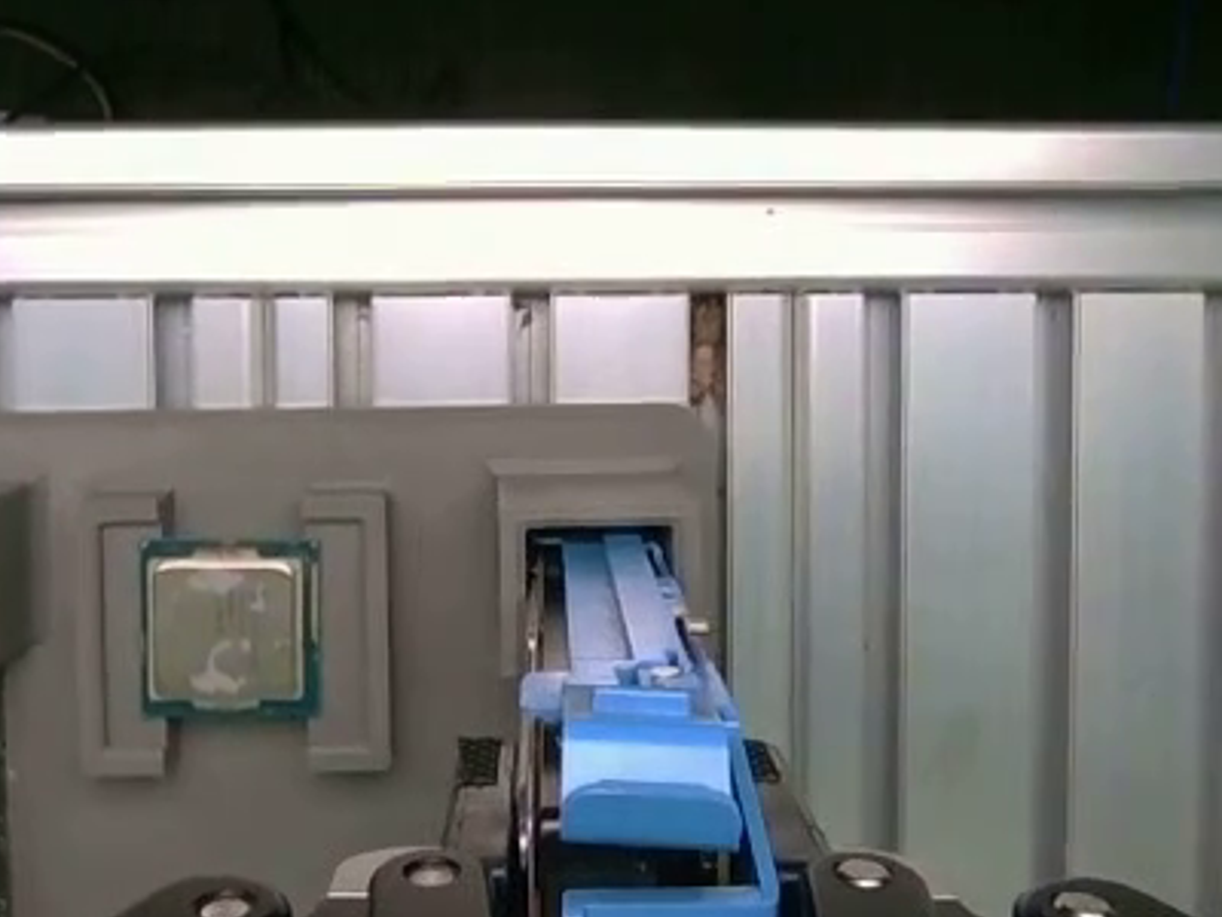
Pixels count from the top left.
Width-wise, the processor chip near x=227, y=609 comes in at 3.4 centimetres.
